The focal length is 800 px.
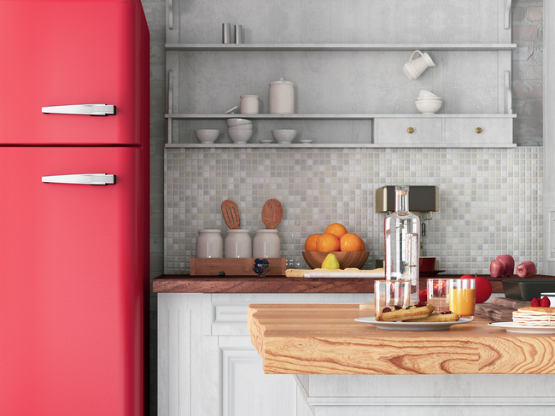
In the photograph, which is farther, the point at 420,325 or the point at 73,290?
the point at 73,290

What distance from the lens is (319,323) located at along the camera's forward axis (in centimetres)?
179

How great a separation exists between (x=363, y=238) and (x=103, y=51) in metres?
1.54

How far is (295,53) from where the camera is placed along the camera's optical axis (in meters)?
3.90

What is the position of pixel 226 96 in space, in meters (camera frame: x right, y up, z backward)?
(-0.25, 0.53, -3.87)

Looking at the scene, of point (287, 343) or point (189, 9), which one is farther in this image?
point (189, 9)

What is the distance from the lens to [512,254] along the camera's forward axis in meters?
3.94

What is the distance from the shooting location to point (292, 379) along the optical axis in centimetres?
321

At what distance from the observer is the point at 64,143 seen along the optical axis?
305cm

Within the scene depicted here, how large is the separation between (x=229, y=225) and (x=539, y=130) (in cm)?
159

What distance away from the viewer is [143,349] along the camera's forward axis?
3.14 metres

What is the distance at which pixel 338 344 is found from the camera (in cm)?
156

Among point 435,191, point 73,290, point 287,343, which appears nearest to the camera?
point 287,343

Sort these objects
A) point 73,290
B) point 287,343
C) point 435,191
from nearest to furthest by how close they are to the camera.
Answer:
point 287,343 → point 73,290 → point 435,191

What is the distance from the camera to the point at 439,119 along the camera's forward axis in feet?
12.7

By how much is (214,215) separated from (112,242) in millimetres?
838

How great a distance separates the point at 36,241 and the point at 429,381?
1.83 m

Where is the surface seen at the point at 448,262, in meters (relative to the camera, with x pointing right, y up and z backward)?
(0.82, -0.27, -3.91)

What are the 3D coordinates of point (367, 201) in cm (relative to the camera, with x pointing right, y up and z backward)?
(43, 3, -390)

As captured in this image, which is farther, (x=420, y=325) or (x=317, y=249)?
(x=317, y=249)

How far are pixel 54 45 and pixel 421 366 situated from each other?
2107mm

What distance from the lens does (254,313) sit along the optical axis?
1998 millimetres

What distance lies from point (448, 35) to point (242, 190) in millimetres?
1239
